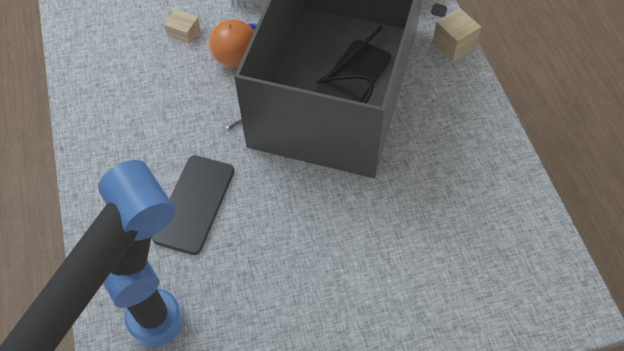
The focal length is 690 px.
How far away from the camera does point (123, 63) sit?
44.73 inches

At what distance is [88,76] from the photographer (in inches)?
44.21

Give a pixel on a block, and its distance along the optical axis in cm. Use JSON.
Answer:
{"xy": [182, 26], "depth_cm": 114.0}

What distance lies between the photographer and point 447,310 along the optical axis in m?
0.916

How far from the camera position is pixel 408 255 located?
0.957 m

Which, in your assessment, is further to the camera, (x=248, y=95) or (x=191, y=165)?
(x=191, y=165)

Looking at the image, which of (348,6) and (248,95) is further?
(348,6)

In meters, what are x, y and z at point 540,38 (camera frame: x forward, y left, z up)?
(2.145, -0.707, 0.423)

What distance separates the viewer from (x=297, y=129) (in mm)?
966

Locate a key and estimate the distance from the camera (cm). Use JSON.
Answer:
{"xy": [439, 9], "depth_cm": 118.4}

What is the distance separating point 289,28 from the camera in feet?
3.665

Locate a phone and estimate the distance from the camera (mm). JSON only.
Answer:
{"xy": [195, 204], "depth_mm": 992}

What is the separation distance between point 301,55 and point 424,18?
8.79 inches

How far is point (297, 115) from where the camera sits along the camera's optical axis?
937 millimetres

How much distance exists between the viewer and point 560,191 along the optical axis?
1.870m

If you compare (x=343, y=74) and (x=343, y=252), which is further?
(x=343, y=74)

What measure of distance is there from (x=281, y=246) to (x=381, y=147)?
0.204m

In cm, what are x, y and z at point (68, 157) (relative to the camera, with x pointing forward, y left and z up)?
(104.5, 36.6, 2.8)

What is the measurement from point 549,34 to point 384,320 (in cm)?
153.2

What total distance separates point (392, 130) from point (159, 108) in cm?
36.5
